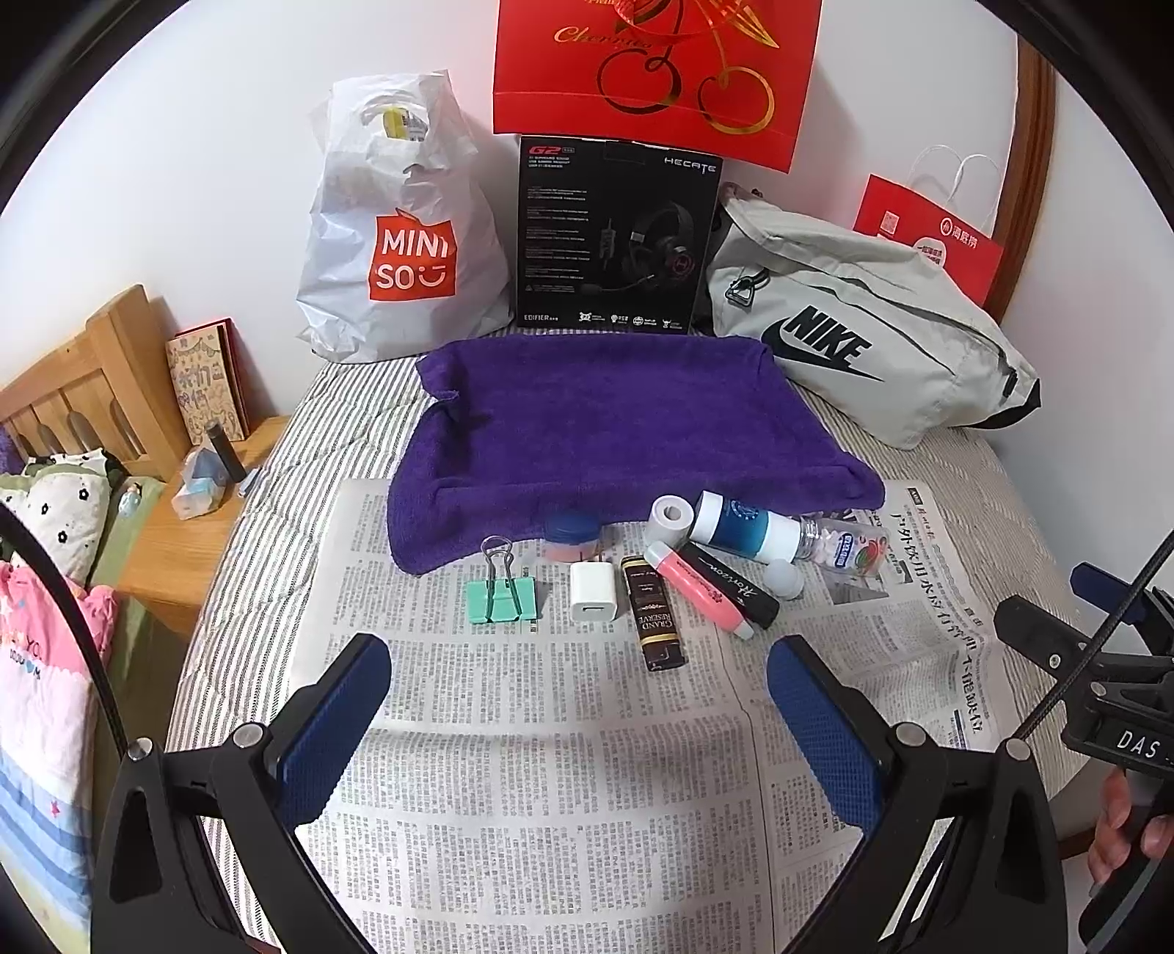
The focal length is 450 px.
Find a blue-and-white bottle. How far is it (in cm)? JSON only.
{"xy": [745, 525], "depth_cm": 28.8}
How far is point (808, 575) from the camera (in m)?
0.30
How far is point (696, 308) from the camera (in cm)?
51.9
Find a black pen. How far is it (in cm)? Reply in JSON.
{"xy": [731, 584], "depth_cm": 28.1}
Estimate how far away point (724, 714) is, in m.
0.23
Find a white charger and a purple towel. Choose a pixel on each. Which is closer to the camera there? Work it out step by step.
White charger: pixel (593, 591), depth ≈ 26.0 cm
Purple towel: pixel (624, 419), depth ≈ 39.5 cm
Comparison: 26.0 < 39.5
Closer: white charger
